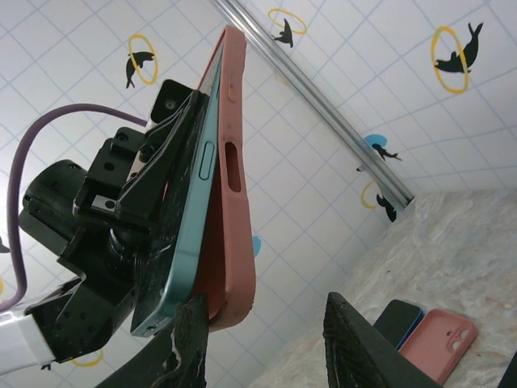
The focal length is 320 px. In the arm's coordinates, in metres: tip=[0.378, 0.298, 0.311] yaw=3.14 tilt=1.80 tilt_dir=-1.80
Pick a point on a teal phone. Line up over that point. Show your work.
Teal phone: pixel (173, 258)
Spot straight below the gripper: (268, 310)
Error right in the image ~ -0.014 m
Error up in the image ~ 0.011 m
Image right, in the arm's axes = (cos(yaw), sin(yaw)) = (cos(3.14), sin(3.14)) = (-1.000, 0.002)
Image up, in the arm's axes = (-sin(yaw), cos(yaw)) = (-0.002, -1.000)
Move = error right * image right + error up * image up = -0.014 * (-1.000, 0.002) + 0.011 * (-0.002, -1.000) = (0.014, -0.011) m
New position = tip + move = (0.378, 0.298) + (0.014, -0.011) = (0.392, 0.287) m
Length of the move = sqrt(0.014**2 + (-0.011)**2) = 0.018 m
Lined up to begin with (within 0.02 m)? 0.018 < 0.02, so yes
